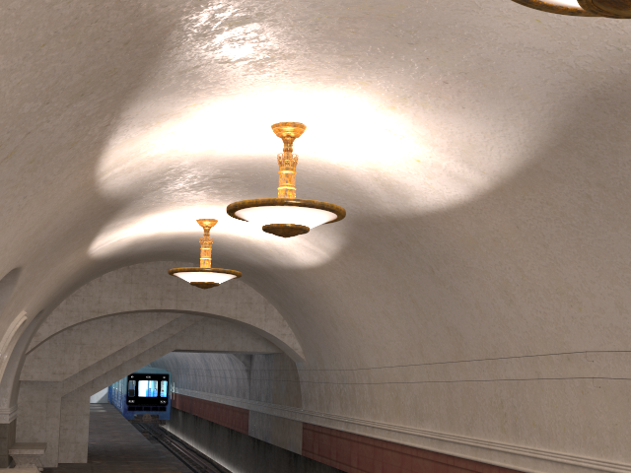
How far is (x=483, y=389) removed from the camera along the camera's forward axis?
32.0ft

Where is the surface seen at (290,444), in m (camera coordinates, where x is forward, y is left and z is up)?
(18.57, 0.54, -4.47)

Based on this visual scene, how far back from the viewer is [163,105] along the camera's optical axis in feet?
20.0

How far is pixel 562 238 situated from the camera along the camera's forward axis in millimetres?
7180

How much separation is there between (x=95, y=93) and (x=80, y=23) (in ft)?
3.80

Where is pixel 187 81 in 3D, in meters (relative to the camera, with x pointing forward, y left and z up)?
(5.71, 0.83, 1.00)

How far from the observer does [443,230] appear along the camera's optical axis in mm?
8766

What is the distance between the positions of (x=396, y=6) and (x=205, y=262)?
7353mm

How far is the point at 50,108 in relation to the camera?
4596 millimetres

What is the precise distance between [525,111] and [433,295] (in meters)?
4.35

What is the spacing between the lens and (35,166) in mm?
5424

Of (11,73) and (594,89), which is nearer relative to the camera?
(11,73)

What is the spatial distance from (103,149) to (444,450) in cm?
637

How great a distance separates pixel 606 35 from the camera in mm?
4895

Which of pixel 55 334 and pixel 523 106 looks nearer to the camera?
pixel 523 106

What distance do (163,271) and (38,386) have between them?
139 inches

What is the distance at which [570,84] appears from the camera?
18.1 feet

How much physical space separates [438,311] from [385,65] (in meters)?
4.86

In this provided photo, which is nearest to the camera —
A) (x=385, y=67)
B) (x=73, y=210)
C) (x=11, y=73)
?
(x=11, y=73)

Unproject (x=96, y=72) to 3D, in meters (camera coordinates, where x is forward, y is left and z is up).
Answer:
(4.58, 1.14, 0.85)

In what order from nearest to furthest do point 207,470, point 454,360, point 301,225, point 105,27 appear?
point 105,27, point 301,225, point 454,360, point 207,470

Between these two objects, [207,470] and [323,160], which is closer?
[323,160]

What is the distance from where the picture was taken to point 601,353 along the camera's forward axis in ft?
24.4
